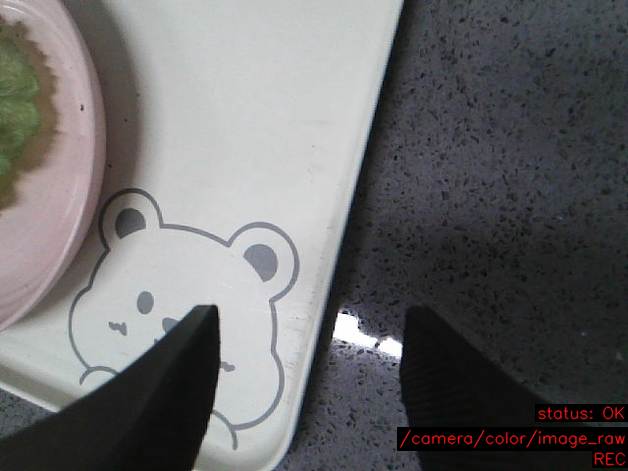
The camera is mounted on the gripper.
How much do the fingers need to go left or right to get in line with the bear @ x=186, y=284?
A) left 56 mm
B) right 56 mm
A)
